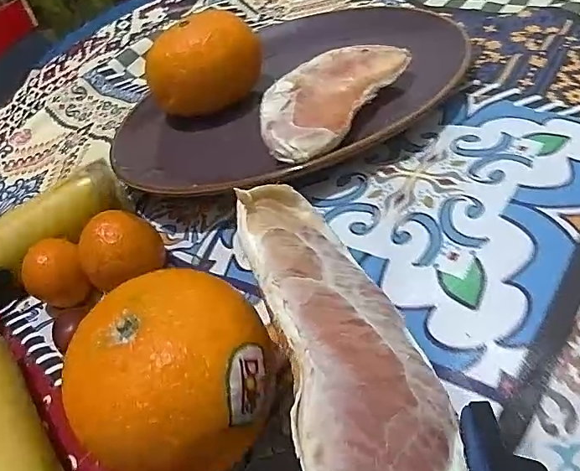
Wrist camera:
1. How much farther into the scene does pixel (435, 26) lie than pixel (122, 313) (mm)? Tell me briefly.
Roughly 131 mm farther from the camera.
2. Next, the distance between pixel (122, 313) and pixel (110, 207). [mm] Tell me briefly.
It comes to 107 mm.
3. I need the depth offset of pixel (39, 401) relative to pixel (116, 359), please. [mm] Tell me briefly.
It's 54 mm farther away.
4. Please report the distance between the lens and pixel (330, 33). [mm] Tell me briefly.
Around 306 mm.
5. Estimate depth: pixel (110, 207). [mm] Tell me briefly.
226 mm or so.
6. How far off is pixel (64, 297) from whoever took this picture (mm)? Tell me briefly.
The depth is 203 mm.
7. Estimate the distance that separates pixel (435, 26) and pixel (39, 401). [mm] Tell me briefly.
Looks like 262 mm.
